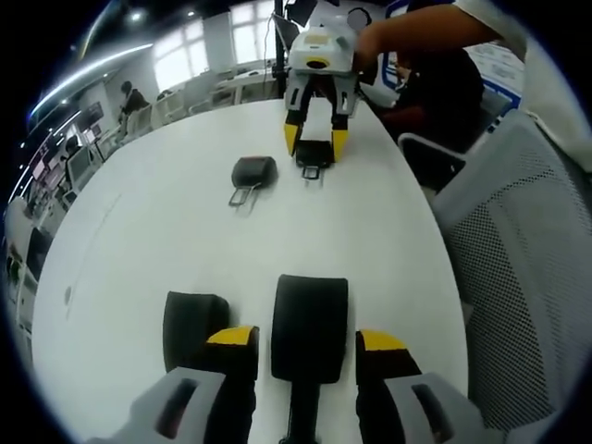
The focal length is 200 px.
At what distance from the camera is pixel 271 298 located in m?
0.157

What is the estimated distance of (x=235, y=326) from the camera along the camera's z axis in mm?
142

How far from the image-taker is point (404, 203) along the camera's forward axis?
21.7 cm

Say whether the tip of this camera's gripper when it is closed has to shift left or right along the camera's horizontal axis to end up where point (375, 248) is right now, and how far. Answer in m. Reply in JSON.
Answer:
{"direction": "right", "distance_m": 0.066}

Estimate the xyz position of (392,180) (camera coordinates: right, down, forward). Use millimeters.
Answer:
(122, -75, 243)

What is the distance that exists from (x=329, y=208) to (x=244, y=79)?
2074mm

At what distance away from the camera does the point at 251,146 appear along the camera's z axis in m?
0.314

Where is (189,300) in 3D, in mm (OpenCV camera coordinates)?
(-84, 47, 120)

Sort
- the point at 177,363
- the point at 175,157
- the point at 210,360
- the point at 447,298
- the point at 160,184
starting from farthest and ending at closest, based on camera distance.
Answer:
the point at 175,157 > the point at 160,184 > the point at 447,298 > the point at 177,363 > the point at 210,360

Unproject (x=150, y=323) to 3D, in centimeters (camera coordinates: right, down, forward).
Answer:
(-15.4, 8.8, 13.7)

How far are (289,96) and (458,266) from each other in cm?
31.9

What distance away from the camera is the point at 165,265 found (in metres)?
0.177

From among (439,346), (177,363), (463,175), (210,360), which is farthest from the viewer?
(463,175)

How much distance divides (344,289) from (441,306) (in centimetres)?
10.6

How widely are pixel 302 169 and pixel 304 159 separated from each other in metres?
0.014

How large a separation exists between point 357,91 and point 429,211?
0.625ft

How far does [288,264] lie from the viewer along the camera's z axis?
17.6 cm

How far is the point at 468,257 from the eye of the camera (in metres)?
0.166

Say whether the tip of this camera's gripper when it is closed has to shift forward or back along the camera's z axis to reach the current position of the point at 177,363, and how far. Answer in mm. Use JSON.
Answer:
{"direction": "back", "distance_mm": 23}

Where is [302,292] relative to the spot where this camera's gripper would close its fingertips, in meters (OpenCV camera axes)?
(-0.005, -0.020, 0.011)

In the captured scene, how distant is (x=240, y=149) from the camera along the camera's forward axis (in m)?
0.311

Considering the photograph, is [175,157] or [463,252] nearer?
[463,252]

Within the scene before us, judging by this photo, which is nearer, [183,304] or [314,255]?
[183,304]

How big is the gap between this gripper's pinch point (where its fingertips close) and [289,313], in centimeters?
1.5

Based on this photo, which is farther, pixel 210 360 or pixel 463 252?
pixel 463 252

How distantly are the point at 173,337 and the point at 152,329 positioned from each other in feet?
0.225

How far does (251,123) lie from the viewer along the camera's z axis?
0.390m
